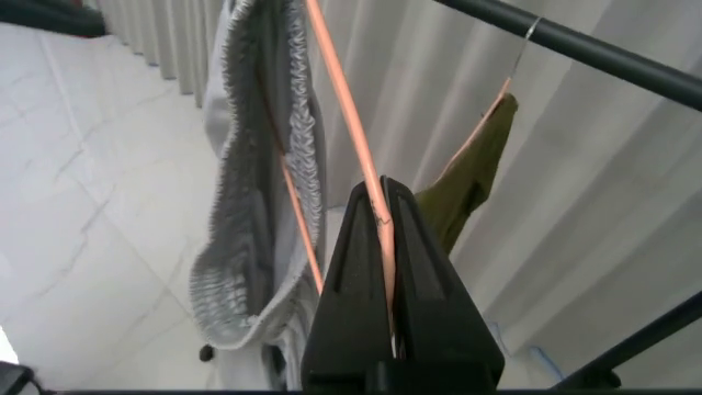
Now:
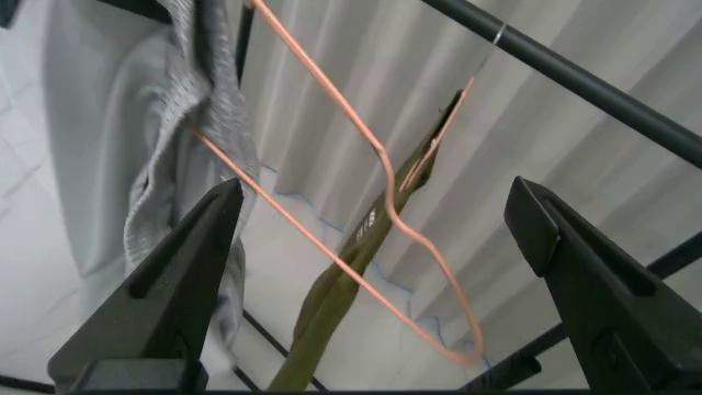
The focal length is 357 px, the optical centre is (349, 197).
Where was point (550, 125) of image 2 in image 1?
[602, 112]
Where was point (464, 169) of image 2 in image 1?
[511, 167]
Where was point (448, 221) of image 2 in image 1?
[498, 222]
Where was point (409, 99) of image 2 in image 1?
[446, 101]
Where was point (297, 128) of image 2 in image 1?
[336, 142]
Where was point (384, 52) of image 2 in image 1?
[415, 57]
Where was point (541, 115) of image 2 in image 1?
[591, 103]
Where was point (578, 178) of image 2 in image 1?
[641, 166]
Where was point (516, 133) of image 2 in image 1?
[564, 124]
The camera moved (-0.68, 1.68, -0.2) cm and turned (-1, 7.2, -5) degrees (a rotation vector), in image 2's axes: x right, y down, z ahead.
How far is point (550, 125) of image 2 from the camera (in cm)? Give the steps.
Same point in image 1: (602, 112)
Lens distortion: small
Without the rotation = (602, 112) rotated by (1, -7.2, 5) degrees = (547, 131)
Disparity in y = 131 - 125 = 6 px, too small to triangulate
Depth by eye ~ 93.8 cm
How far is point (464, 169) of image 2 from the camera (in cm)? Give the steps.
Same point in image 1: (511, 167)
Lens distortion: small
Without the rotation = (511, 167) rotated by (1, -7.2, 5) degrees = (462, 174)
Disparity in y = 174 - 169 = 5 px, too small to triangulate
Depth by eye ~ 113.9 cm
